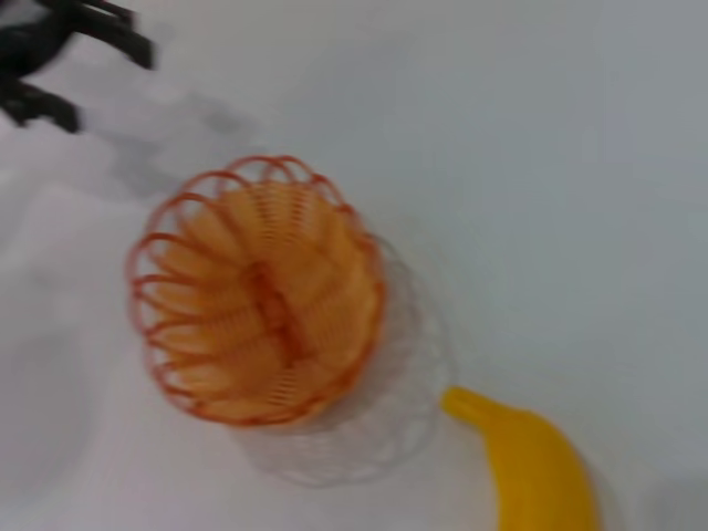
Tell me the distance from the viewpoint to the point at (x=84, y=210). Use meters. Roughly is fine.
0.49 meters
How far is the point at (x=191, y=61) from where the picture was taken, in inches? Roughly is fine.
23 inches
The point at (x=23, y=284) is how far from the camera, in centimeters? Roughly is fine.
46 centimeters
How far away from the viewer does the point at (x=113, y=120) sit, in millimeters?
561 millimeters
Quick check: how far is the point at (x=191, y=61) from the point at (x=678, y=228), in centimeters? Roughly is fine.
42 centimeters
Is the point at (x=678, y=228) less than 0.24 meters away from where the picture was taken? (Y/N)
N
